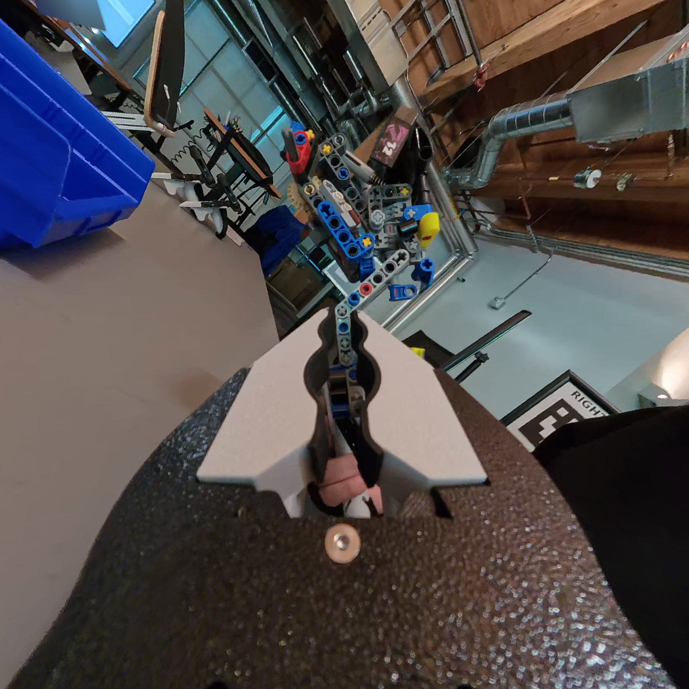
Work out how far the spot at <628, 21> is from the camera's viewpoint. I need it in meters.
Looks like 1.810 meters.

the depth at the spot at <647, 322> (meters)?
The spot at <647, 322> sits about 2.263 meters away.

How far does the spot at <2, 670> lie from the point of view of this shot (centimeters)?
I'd estimate 9.2 centimeters.

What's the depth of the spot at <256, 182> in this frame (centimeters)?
It's roughly 242.5 centimeters from the lens.

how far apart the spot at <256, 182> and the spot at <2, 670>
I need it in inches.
Best guess: 111.1 inches.

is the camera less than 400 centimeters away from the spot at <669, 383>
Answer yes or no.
yes

